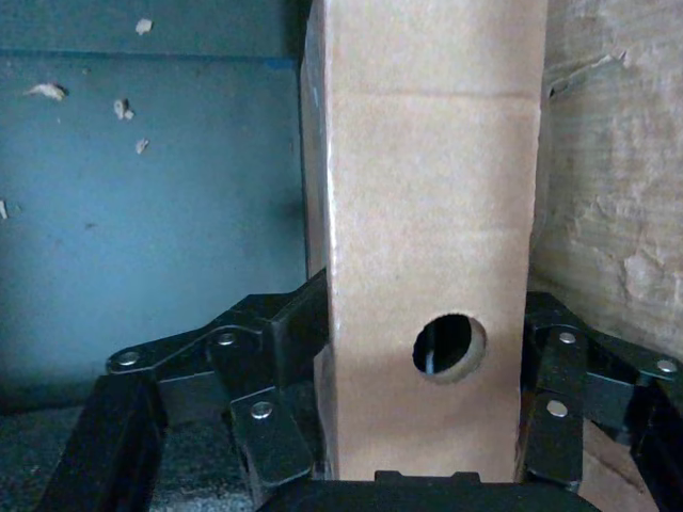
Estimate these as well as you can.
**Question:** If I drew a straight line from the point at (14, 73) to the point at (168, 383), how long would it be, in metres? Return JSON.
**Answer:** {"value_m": 0.203}

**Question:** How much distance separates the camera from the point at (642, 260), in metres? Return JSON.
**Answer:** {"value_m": 0.113}

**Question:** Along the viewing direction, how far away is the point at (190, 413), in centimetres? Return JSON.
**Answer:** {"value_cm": 10.8}

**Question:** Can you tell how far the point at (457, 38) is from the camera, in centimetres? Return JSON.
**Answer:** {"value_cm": 10.4}

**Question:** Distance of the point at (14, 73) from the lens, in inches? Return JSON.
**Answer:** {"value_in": 8.9}

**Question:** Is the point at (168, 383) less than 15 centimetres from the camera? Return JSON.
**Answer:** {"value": true}

